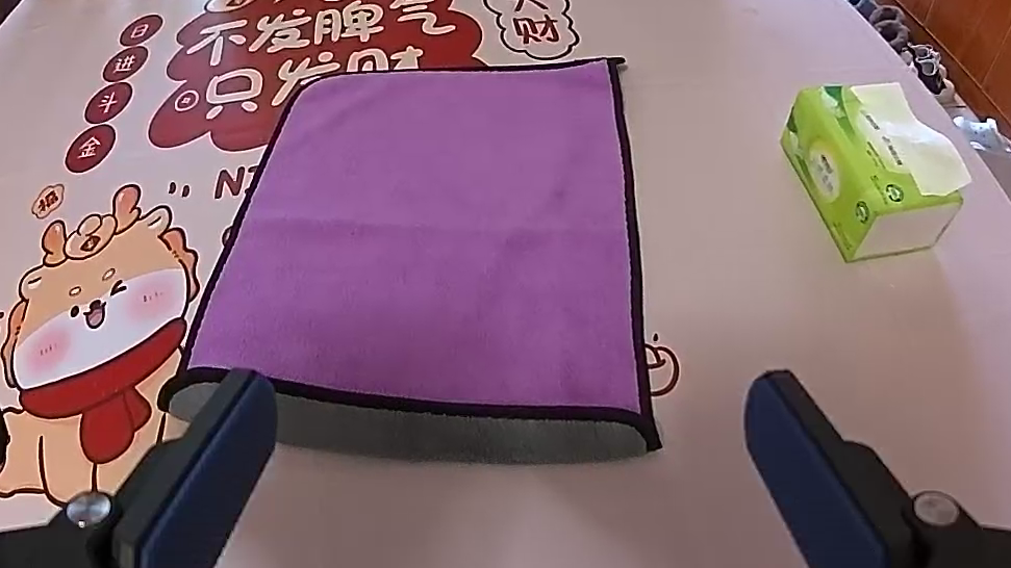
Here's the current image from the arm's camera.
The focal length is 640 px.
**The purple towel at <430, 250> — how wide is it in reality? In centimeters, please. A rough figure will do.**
About 30 centimeters across.

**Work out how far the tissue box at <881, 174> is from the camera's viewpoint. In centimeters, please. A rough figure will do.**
That's 40 centimeters.

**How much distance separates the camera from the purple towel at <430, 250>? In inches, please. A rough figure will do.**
Maybe 17 inches.

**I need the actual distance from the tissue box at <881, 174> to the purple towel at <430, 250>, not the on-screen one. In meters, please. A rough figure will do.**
My estimate is 0.33 meters.

